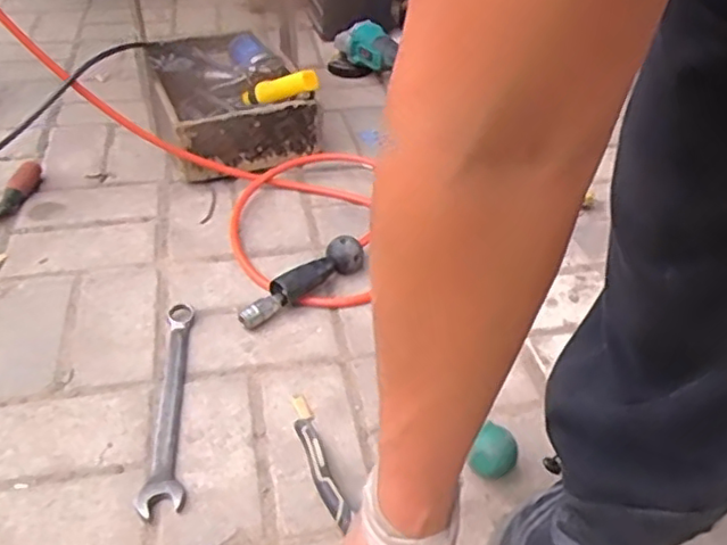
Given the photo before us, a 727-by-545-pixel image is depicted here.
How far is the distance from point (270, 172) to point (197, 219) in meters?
0.12

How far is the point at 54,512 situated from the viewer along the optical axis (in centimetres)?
57.8

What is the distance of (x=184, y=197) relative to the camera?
94.4 centimetres

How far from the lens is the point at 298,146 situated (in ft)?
3.29

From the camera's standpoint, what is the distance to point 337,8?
4.385ft

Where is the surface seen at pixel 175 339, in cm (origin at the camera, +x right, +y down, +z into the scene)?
(-20.6, 7.3, 73.3)

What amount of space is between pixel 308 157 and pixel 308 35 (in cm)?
62.1

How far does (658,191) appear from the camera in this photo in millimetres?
399

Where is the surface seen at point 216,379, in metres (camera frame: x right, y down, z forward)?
(-0.154, 0.112, 0.700)

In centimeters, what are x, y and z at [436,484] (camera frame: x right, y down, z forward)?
(4.0, 11.5, 36.5)

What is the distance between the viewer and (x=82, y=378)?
684 mm

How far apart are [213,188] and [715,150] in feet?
2.38

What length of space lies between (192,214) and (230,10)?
29.84 inches

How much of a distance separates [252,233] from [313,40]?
73.6 centimetres

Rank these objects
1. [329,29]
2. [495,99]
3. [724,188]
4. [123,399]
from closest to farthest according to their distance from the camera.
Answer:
1. [495,99]
2. [724,188]
3. [123,399]
4. [329,29]

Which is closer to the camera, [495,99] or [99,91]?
[495,99]

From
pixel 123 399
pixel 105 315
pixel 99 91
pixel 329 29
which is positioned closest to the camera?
pixel 123 399

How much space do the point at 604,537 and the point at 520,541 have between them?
6.4 cm

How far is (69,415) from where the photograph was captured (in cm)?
65.3

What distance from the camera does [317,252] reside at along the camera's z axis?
2.827ft

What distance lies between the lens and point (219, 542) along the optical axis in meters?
0.56

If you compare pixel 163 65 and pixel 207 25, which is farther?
pixel 207 25

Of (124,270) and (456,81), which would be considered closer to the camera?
(456,81)
